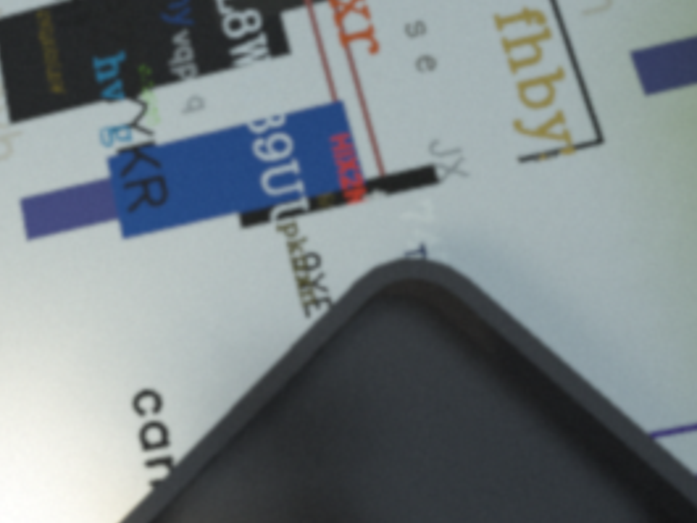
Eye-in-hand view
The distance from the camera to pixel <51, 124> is 0.27 m.
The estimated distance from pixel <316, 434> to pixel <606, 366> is 0.07 m.
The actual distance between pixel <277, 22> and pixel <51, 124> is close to 0.07 m.
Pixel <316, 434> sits 0.25 m from the camera.
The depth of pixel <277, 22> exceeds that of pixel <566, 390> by 0.04 m.
